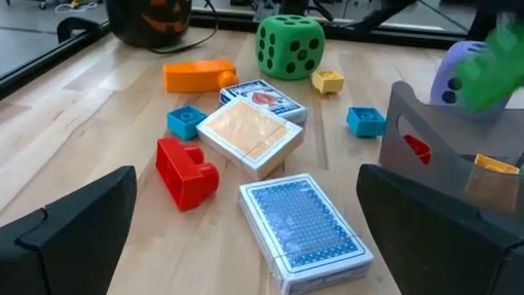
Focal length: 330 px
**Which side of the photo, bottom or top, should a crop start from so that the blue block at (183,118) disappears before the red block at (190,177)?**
Top

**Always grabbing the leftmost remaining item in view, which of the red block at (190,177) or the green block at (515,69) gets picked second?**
The green block

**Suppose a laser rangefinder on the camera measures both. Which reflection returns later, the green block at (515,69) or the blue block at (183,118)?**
The blue block

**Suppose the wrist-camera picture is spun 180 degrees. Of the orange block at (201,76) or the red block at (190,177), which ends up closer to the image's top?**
The red block

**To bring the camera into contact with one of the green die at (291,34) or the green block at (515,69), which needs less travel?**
The green block

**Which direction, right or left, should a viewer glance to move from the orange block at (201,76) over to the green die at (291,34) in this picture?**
Right

